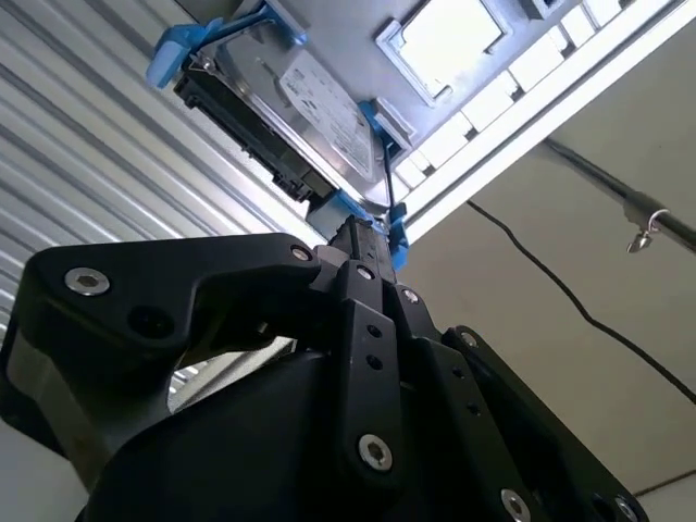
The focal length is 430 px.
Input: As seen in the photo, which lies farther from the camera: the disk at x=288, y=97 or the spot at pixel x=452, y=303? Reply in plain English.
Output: That's the spot at pixel x=452, y=303.
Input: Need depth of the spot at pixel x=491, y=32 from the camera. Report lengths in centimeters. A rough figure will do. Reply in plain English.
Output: About 26 centimeters.
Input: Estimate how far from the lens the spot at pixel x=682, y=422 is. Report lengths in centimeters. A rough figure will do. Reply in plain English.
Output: That's 168 centimeters.
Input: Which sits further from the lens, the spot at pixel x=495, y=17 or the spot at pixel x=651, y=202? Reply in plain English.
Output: It's the spot at pixel x=651, y=202.
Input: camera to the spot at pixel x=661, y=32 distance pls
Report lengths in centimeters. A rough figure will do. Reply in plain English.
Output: I'd estimate 28 centimeters.
